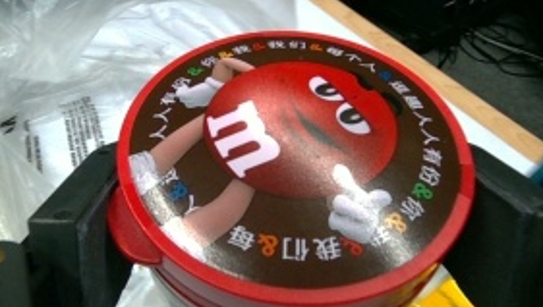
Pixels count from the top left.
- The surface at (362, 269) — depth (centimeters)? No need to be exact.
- 6 cm
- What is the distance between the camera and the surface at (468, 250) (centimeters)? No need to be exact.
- 8 cm
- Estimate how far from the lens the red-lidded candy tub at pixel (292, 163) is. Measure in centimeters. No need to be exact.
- 7 cm
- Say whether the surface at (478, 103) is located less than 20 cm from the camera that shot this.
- No
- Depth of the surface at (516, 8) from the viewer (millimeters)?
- 1855 mm
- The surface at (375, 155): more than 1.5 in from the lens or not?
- Yes
